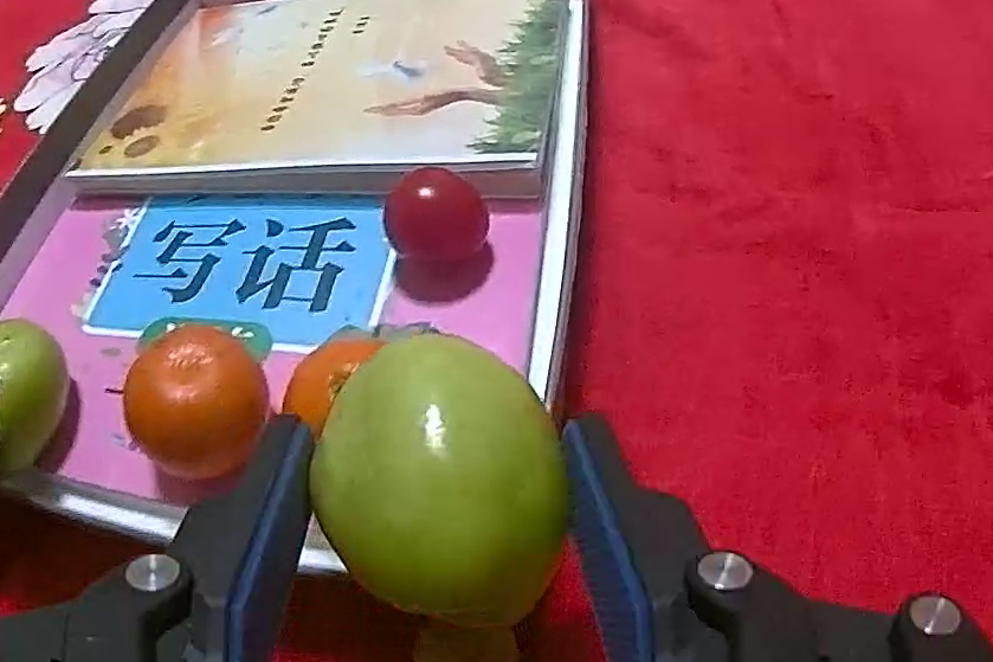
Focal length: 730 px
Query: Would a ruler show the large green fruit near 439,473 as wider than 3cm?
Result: Yes.
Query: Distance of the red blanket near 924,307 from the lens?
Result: It's about 18.0cm away.
